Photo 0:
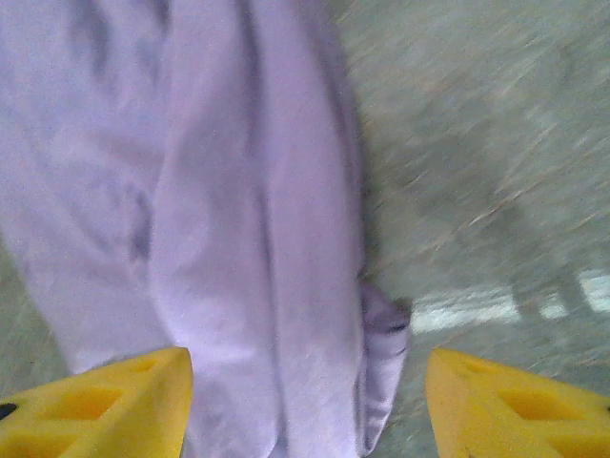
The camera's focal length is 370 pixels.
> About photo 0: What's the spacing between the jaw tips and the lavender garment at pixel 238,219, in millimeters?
106
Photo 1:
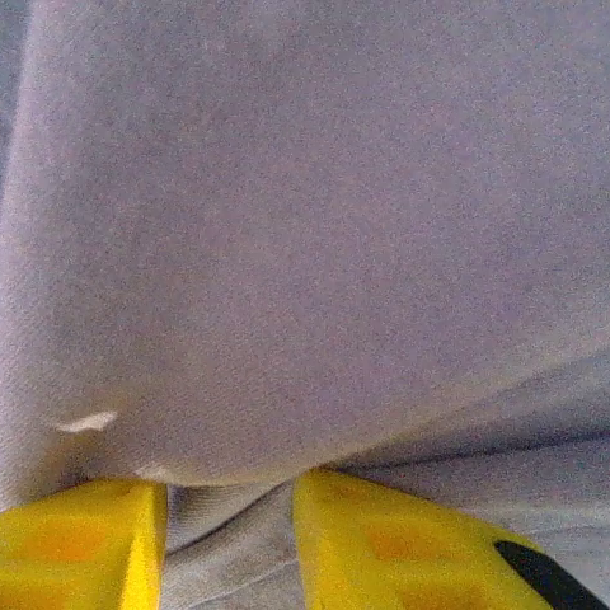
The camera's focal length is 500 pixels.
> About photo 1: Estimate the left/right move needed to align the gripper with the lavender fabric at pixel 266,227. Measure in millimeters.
right by 4
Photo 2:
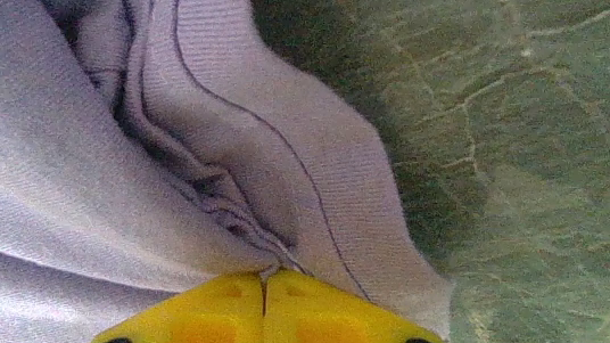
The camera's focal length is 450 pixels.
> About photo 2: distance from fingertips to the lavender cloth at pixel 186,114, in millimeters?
44
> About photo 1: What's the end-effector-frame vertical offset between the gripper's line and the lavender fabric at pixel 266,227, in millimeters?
up by 50
